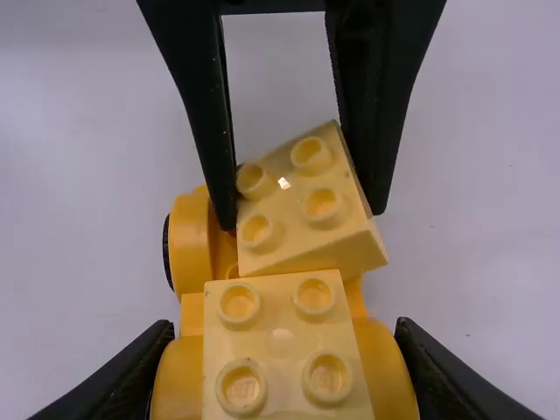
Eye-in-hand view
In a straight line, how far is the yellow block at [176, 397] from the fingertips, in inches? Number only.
1.4
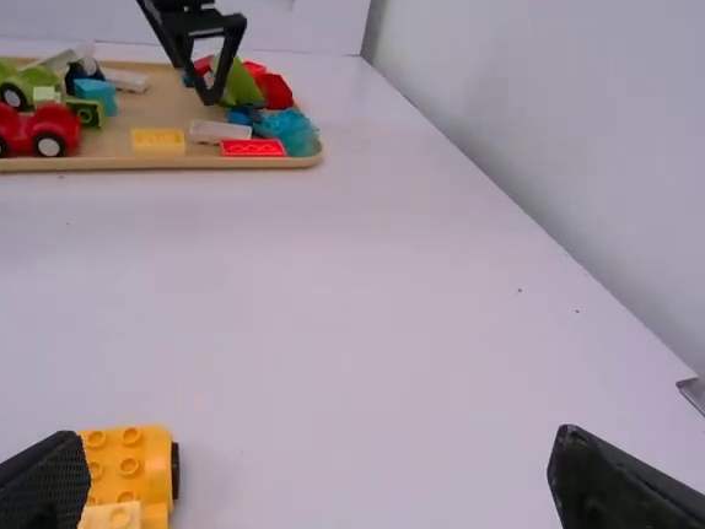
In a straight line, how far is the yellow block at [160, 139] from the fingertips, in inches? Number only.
16.7
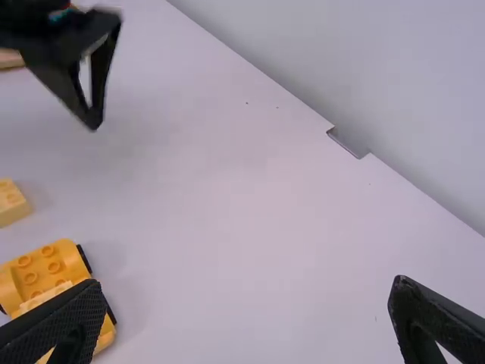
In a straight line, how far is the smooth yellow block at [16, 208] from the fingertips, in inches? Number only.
10.3
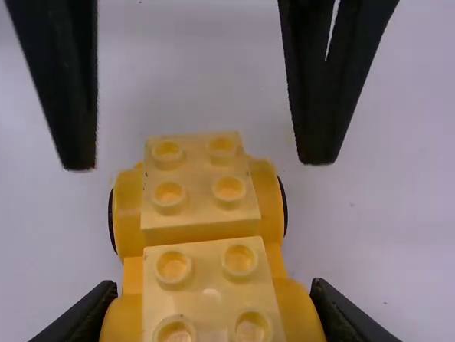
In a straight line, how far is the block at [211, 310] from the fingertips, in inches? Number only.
1.1
